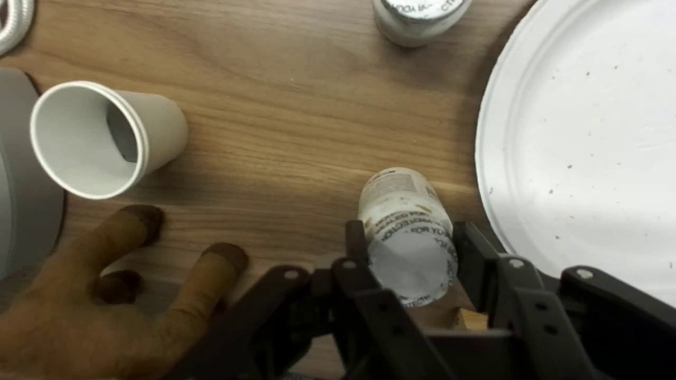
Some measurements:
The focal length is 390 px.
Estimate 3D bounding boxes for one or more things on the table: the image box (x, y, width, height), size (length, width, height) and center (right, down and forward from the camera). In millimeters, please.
- white paper cup: [30, 81, 158, 119]; [60, 60, 65]; [-126, -33, 233] mm

